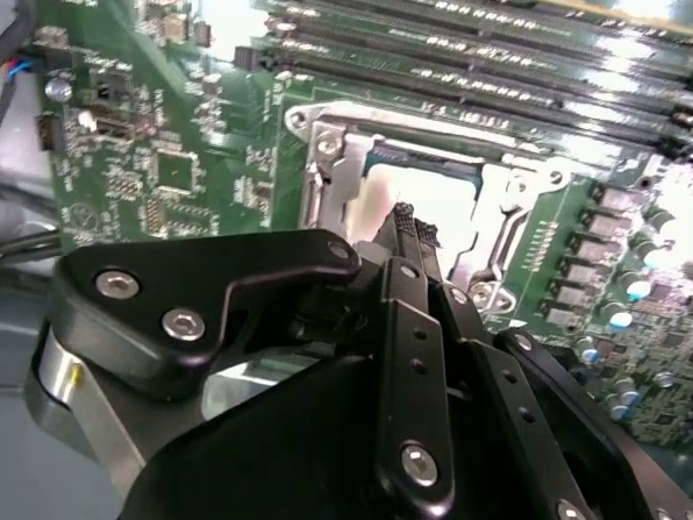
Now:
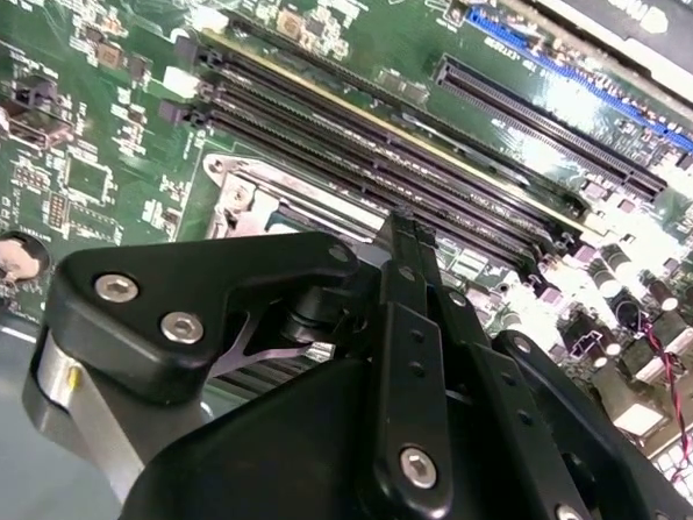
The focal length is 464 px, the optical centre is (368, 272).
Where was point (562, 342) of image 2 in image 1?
out of view
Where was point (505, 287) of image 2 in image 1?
[647, 182]
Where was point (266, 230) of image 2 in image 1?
[364, 177]
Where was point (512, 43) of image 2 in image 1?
out of view
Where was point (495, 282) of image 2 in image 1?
[634, 177]
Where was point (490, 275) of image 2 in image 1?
[625, 170]
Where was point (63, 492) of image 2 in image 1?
hidden
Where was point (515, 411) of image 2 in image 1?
on the gripper
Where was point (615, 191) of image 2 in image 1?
out of view
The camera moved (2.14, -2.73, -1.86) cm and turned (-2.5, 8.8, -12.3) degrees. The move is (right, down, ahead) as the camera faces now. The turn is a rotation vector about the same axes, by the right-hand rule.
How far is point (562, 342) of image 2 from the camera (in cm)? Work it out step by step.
Same point in image 1: out of view, so can't triangulate
Depth ≈ 20.8 cm
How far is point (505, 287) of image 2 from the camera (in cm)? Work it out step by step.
Same point in image 1: (647, 182)
Lens distortion: small
Without the rotation = (647, 182) rotated by (2.5, -8.8, 12.3) degrees = (573, 219)
Parallax in x = 573 - 505 = 68 px
Pixels from centre = 573 - 368 = 205 px
Depth = (focal length × move right - pixels from centre × move ahead) / parallax = (464 × 2.14 - 205 × (-1.86)) / 68 = (992.96 - (-381.3)) / 68 = 1374.26 / 68 = 20.2 cm
